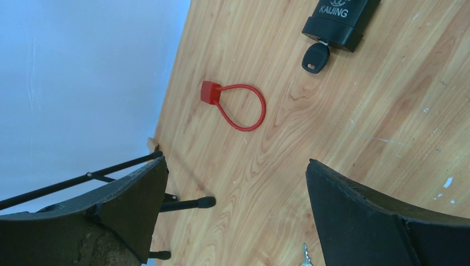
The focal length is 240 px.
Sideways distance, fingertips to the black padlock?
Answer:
right by 86 millimetres
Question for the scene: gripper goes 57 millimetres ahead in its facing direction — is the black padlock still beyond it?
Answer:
yes
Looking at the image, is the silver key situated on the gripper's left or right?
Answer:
right
